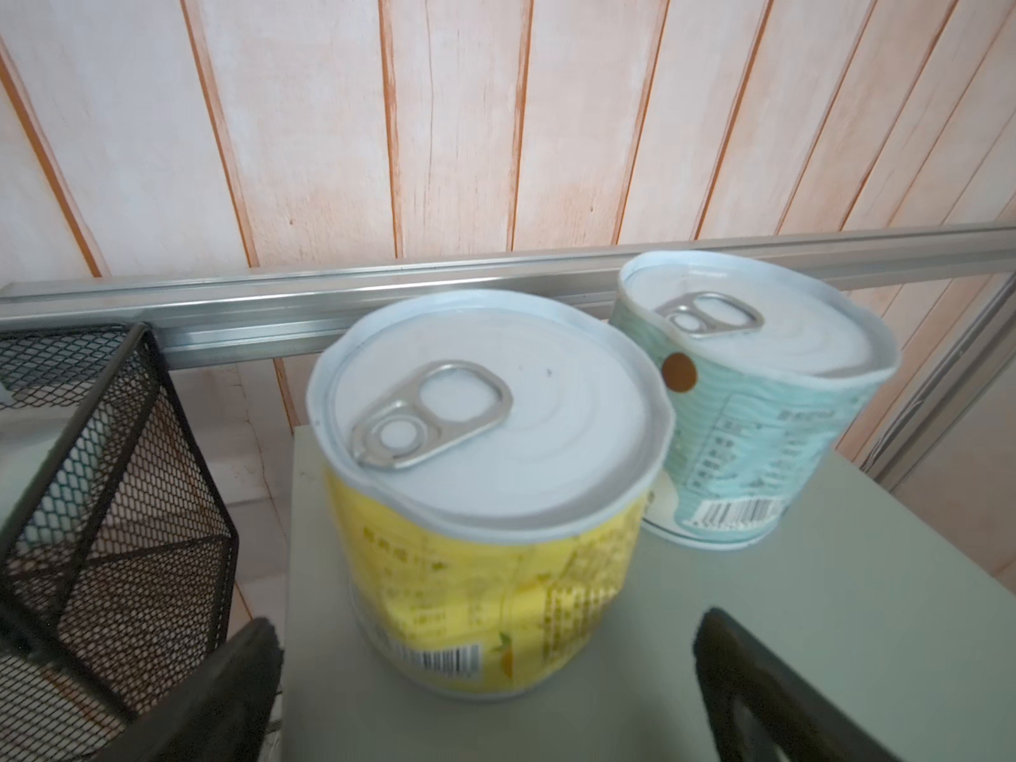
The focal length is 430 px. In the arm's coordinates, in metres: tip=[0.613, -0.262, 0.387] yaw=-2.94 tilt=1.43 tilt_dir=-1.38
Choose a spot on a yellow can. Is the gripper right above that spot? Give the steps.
Yellow can: pixel (483, 528)
Where the gripper would land: (482, 641)
Error right in the picture: about -0.001 m
Error up in the picture: about -0.006 m, after correcting for the viewing angle (in raw pixels, the point is above the landing spot)
Picture right, in the arm's axes = (cos(yaw), sin(yaw)) = (cos(-2.94), sin(-2.94)) = (-0.980, -0.200)
Picture up, in the arm's axes = (-sin(yaw), cos(yaw)) = (0.200, -0.980)
Move = error right * picture right + error up * picture up = -0.001 * (-0.980, -0.200) + (-0.006) * (0.200, -0.980) = (0.000, 0.006) m
Target = tip + move = (0.613, -0.262) + (0.000, 0.006) = (0.613, -0.256) m
Distance to move = sqrt(0.000^2 + 0.006^2) = 0.006 m
Lined up (within 0.02 m)? 0.006 < 0.02, so yes
